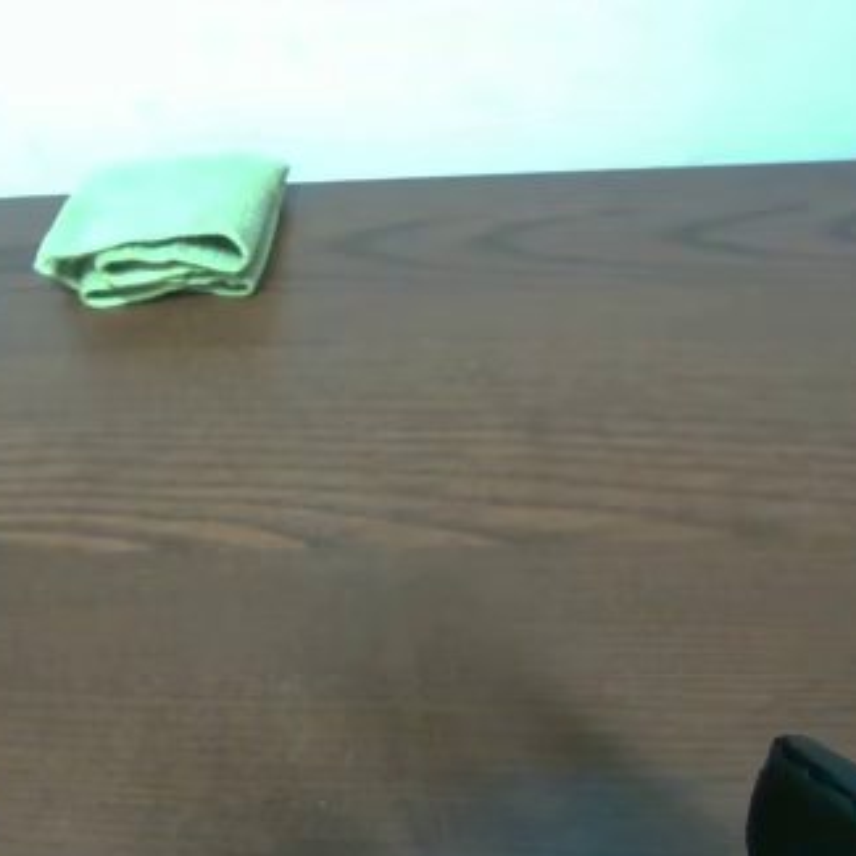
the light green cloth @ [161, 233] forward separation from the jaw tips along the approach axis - 39.4 centimetres.
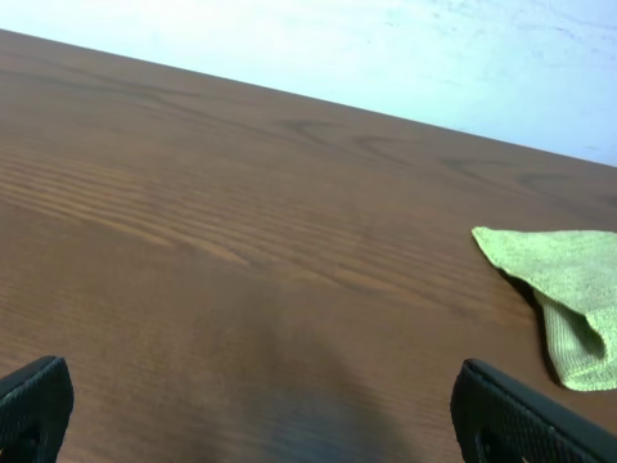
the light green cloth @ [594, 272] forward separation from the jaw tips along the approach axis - 25.8 centimetres.
